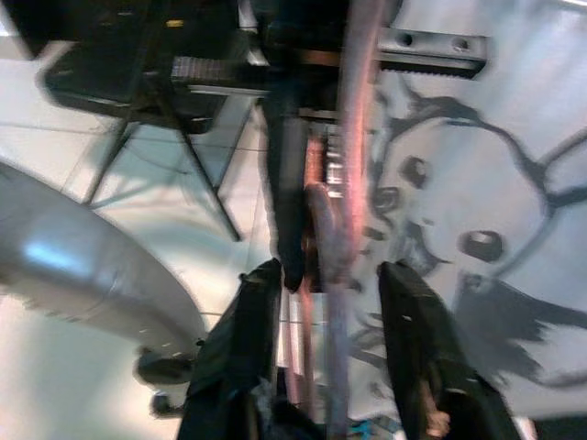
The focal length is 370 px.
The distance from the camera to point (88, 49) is 0.872 meters.
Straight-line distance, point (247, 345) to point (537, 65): 0.226 meters.
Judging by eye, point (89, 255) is 0.308 meters from the camera.
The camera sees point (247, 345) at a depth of 0.075 meters.
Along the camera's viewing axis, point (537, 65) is 0.208 meters out.
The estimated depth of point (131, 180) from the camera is 1.086 meters.
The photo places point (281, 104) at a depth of 0.128 meters.
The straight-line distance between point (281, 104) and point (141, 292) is 0.280 meters.
